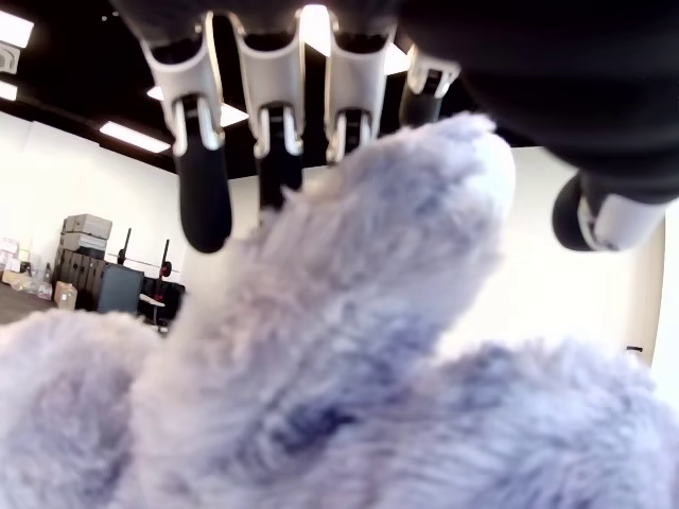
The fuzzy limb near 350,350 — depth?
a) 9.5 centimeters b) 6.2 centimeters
b) 6.2 centimeters
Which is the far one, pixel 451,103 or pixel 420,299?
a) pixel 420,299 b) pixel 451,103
b) pixel 451,103
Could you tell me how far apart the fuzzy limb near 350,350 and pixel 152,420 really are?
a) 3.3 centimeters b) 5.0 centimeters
a) 3.3 centimeters
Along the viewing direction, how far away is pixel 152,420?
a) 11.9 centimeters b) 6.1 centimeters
b) 6.1 centimeters
